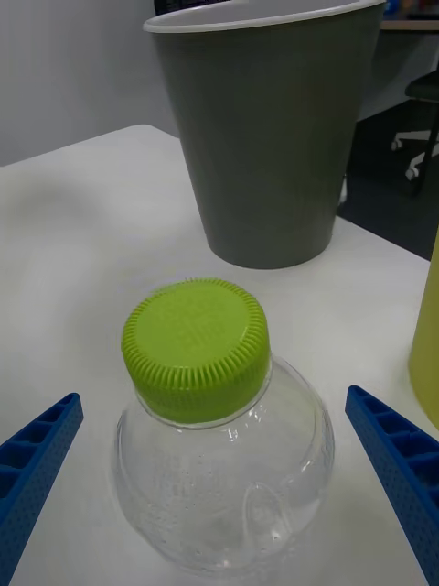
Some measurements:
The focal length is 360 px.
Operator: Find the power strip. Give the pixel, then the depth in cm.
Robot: I can't answer that: there isn't a power strip in the photo.
Operator: The surface at column 19, row 93 or the surface at column 310, row 70, farther from camera?
Robot: the surface at column 19, row 93
Operator: Camera-wise, the surface at column 337, row 507 or the gray bin seen at column 264, row 136, which is closer?
Robot: the surface at column 337, row 507
